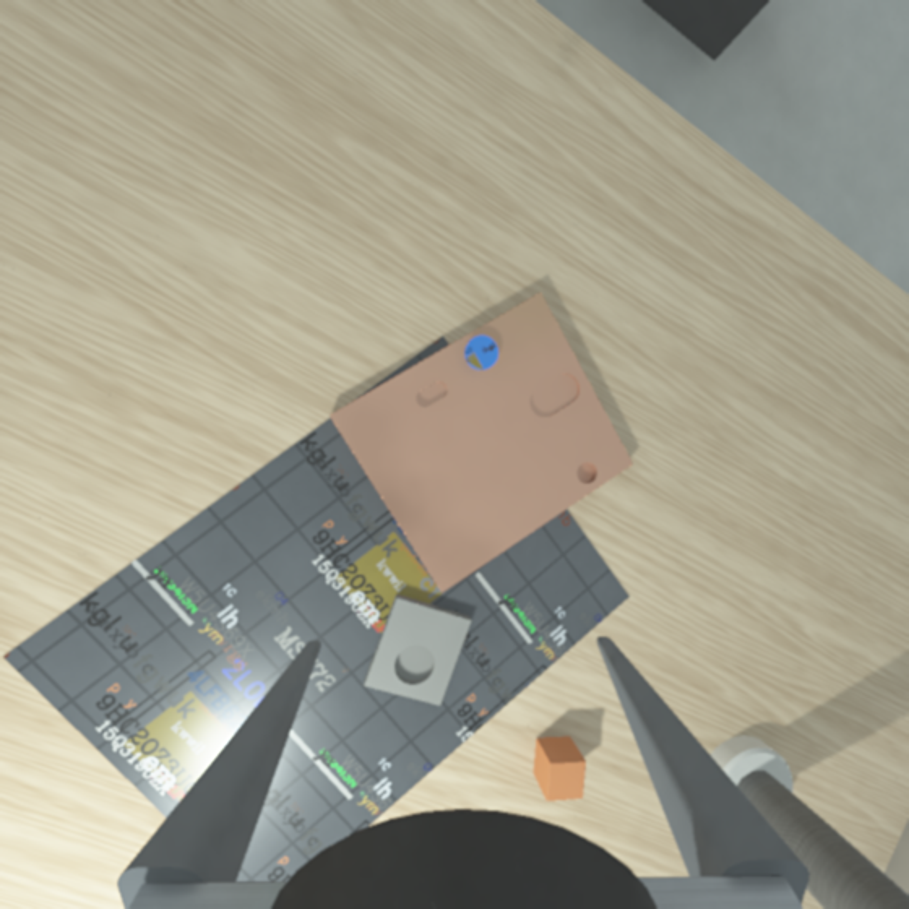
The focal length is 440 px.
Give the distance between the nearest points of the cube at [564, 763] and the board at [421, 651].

10.0 cm

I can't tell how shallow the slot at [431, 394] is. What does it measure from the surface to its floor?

0.5 cm

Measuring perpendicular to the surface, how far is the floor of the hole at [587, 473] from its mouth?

0.8 cm

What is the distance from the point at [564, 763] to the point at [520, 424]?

28.8 cm

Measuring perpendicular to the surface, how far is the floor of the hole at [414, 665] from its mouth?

0.7 cm

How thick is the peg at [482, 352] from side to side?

2.7 cm

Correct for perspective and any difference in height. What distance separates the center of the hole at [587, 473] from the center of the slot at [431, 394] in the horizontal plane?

15.2 cm

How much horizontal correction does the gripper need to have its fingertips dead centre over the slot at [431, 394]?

11.3 cm

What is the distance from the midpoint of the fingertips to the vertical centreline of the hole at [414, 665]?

11.2 cm

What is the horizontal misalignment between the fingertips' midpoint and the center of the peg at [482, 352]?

15.7 cm

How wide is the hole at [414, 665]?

3.4 cm

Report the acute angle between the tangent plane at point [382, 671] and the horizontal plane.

1°

